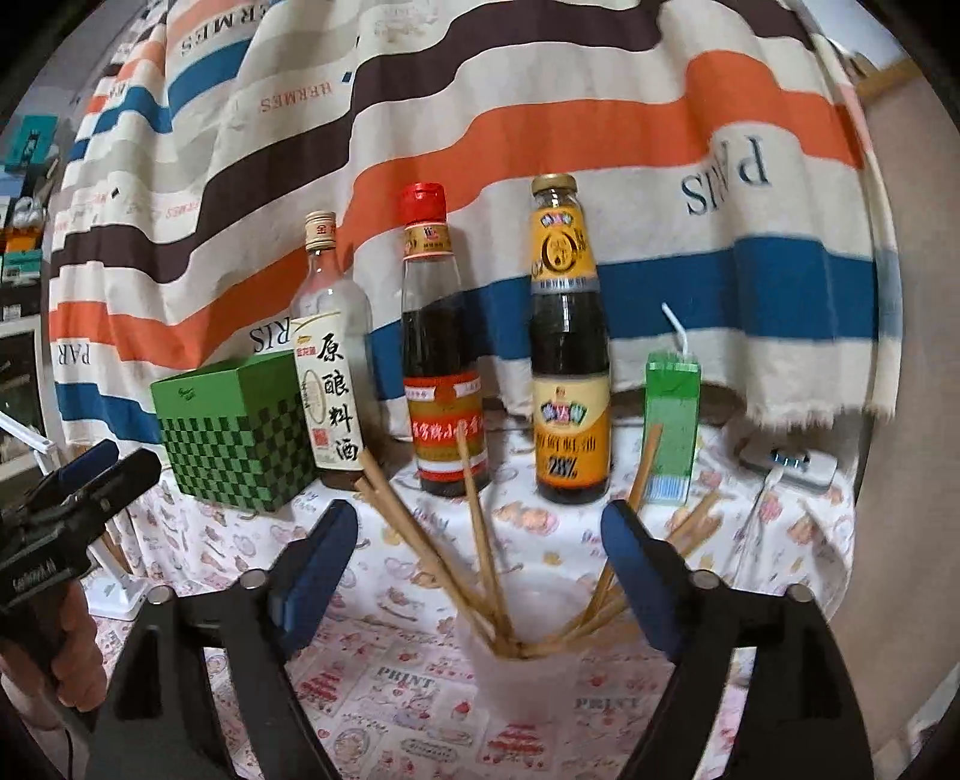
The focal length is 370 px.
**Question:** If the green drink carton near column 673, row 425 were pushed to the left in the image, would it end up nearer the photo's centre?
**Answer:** Yes

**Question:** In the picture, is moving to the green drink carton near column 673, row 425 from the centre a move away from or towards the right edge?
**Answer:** Towards

